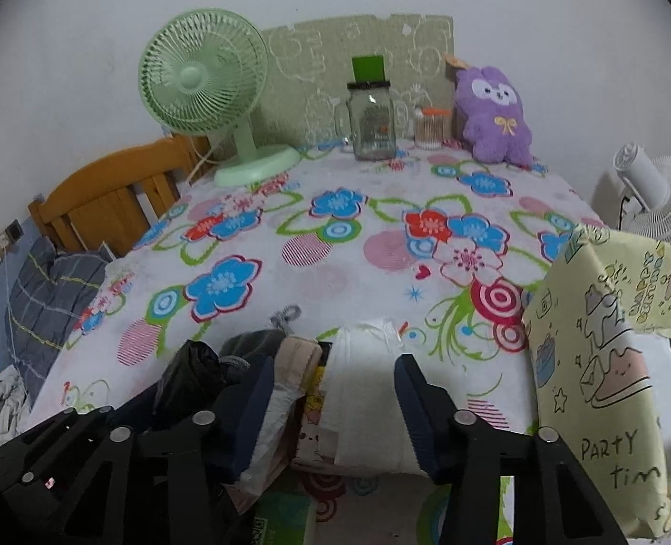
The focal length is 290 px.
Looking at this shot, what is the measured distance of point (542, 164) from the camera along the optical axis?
43.8 cm

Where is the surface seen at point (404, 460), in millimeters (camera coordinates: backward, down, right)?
(-106, 82, 31)

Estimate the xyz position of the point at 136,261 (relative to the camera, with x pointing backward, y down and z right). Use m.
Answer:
(-0.352, -0.019, -0.287)

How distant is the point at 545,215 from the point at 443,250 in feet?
0.589

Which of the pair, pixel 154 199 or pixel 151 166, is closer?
pixel 151 166

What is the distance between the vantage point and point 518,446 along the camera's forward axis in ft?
0.194

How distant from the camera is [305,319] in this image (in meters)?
0.234

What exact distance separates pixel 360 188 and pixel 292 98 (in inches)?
12.36

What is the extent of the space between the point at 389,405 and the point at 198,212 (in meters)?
0.429

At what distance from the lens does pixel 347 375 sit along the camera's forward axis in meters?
0.125

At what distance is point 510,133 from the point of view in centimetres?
40.3

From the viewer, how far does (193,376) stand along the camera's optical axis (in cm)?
11.8

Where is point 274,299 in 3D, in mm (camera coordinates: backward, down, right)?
(-257, 24, -54)

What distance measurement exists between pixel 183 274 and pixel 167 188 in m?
0.500

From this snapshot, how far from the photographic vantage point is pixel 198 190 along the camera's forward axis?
20.27 inches

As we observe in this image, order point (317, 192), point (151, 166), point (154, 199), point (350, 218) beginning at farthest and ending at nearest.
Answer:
point (154, 199)
point (151, 166)
point (317, 192)
point (350, 218)

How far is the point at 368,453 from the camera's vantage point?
104 millimetres

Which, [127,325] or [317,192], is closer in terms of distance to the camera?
[127,325]

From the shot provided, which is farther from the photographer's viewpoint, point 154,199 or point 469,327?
point 154,199

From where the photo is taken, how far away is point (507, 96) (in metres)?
0.399

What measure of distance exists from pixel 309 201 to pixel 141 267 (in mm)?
251

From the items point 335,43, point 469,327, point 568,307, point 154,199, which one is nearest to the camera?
point 568,307

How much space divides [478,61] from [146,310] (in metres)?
0.712
